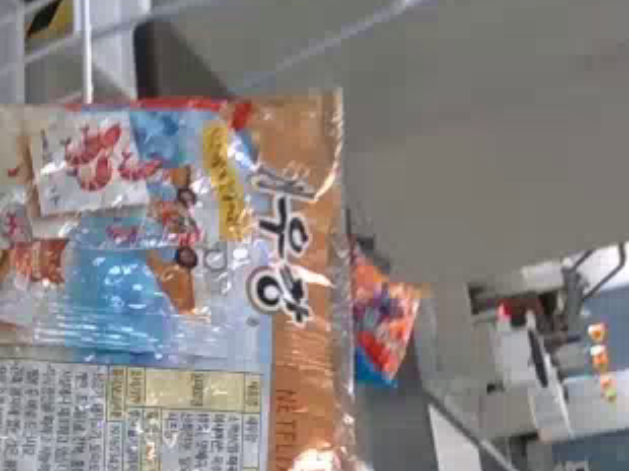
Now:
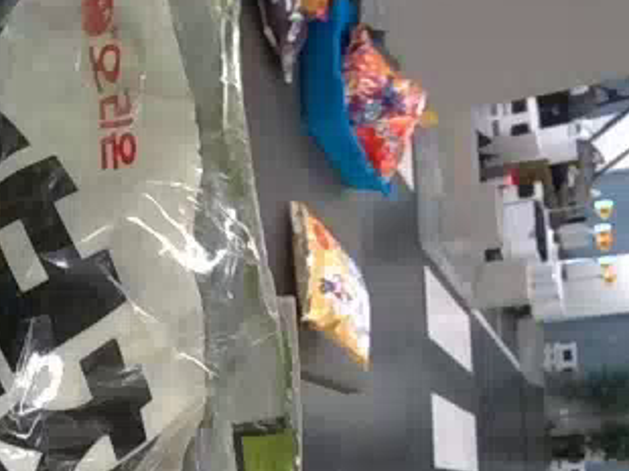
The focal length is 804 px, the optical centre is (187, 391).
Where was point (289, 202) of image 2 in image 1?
hidden
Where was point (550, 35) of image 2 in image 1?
[530, 220]
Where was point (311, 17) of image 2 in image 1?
hidden
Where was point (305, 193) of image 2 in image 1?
hidden
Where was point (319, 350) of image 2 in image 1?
out of view
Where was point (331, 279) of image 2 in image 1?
out of view
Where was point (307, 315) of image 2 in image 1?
out of view
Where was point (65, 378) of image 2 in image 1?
out of view
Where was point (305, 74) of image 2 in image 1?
hidden
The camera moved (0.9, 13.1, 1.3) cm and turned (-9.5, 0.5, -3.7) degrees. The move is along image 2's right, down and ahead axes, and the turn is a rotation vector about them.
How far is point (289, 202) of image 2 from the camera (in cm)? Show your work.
Match in image 1: hidden, so can't triangulate
Depth ≈ 118.7 cm
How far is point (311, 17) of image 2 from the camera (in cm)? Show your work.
Match in image 1: hidden, so can't triangulate
Depth ≈ 121.9 cm
